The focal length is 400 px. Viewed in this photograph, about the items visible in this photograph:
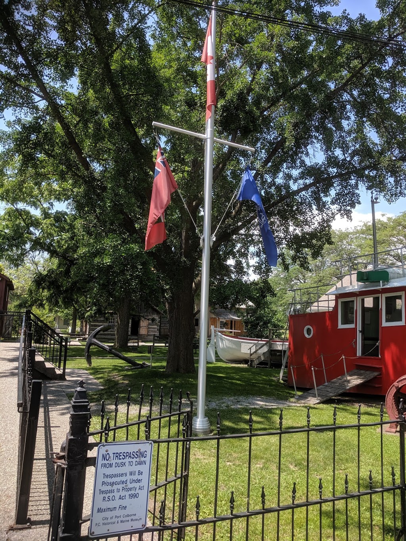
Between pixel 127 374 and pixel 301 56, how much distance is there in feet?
40.8

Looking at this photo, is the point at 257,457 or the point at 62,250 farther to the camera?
the point at 62,250

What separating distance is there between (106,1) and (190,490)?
12078mm

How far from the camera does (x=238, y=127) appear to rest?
510 inches

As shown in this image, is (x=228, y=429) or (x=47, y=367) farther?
(x=47, y=367)

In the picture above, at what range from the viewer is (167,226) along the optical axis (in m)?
17.0

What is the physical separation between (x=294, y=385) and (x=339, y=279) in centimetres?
545

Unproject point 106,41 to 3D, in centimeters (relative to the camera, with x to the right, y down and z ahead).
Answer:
(-282, -670, 1176)

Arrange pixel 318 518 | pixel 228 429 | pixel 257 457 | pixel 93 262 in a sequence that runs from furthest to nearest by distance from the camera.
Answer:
pixel 93 262
pixel 228 429
pixel 257 457
pixel 318 518

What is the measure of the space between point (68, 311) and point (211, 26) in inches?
1389

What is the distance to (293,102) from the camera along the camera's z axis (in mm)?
12883

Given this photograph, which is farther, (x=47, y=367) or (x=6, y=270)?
(x=6, y=270)

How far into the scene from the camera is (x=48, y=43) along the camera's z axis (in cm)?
1167

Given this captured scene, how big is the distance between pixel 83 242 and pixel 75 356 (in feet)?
29.3

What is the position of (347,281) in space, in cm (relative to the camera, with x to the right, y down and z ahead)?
(744, 55, 2072)

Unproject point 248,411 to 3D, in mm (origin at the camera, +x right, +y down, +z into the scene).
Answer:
(1111, 3486, 9914)

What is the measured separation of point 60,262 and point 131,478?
2549 cm

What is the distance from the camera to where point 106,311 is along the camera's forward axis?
24.1 metres

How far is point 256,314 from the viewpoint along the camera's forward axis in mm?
32406

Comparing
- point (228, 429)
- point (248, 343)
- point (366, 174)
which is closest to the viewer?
point (228, 429)

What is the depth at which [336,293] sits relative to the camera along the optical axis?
1362 centimetres

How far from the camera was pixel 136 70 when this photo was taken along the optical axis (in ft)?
41.3

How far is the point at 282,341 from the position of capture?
2341cm
